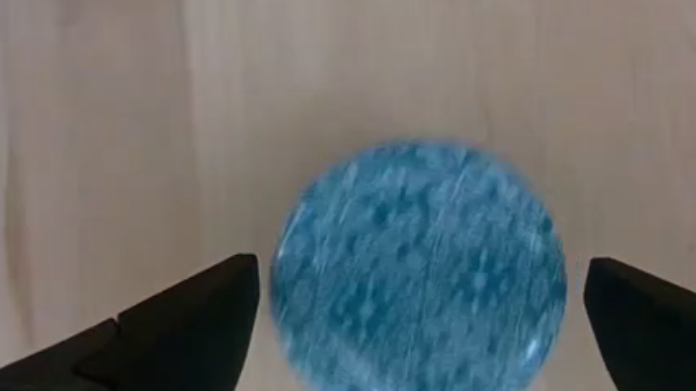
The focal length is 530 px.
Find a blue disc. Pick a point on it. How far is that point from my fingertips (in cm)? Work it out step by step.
Where the fingertips would meet: pixel (420, 279), depth ≈ 11.0 cm
Blue disc: pixel (419, 276), depth ≈ 10.8 cm
Forward = object depth − fingertip depth = 10.8 − 11.0 = -0.2 cm
Right of the fingertips ≈ 0.0 cm
Down from the fingertips ≈ -0.1 cm
Total distance = √(forward² + right² + down²) = √((-0.2)² + 0.0² + (-0.1)²) = 0.2 cm
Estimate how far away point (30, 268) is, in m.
0.145
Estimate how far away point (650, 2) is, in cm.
14.7
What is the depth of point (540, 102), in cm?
14.8
